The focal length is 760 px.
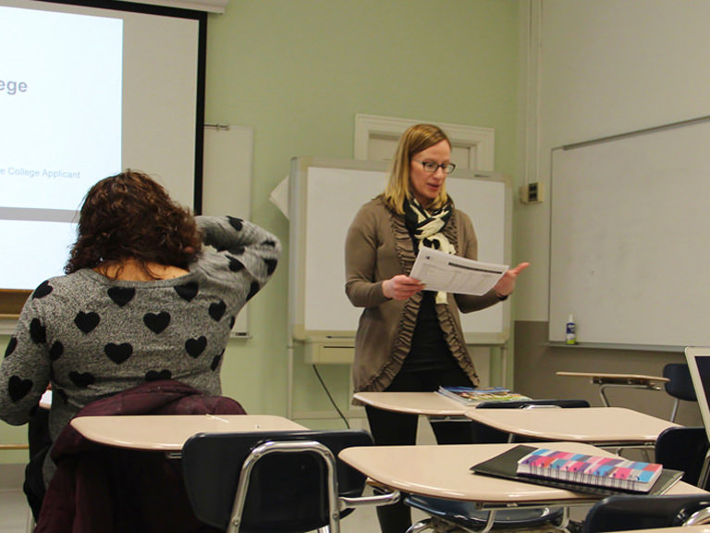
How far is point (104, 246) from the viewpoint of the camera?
68.2 inches

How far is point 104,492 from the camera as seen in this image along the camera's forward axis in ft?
5.11

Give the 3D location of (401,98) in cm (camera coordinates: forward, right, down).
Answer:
(505, 31, -112)

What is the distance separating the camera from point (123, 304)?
5.47 ft

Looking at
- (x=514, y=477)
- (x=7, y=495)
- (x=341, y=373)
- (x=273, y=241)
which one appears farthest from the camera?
(x=341, y=373)

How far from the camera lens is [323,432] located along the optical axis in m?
1.48

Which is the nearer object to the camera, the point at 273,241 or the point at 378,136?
the point at 273,241

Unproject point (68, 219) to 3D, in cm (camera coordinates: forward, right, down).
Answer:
(412, -156, -25)

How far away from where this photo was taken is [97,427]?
57.9 inches

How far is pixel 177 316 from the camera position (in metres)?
1.71

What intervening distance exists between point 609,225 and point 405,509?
9.22 ft

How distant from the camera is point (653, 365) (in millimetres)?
4195

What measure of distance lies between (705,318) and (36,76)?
3.77 meters

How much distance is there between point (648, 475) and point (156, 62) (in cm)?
380

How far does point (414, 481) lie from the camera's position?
1196 millimetres

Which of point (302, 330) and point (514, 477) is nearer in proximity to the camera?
point (514, 477)

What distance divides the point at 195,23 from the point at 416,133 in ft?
8.19

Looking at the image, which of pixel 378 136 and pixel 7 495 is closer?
pixel 7 495

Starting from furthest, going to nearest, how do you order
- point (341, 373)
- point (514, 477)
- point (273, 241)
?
point (341, 373)
point (273, 241)
point (514, 477)

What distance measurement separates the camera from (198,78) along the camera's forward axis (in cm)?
441

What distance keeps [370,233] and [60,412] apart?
1.08 meters

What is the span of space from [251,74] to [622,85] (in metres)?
2.24

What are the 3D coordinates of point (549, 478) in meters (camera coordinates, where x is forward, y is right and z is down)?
(1.23, 0.32, 0.35)
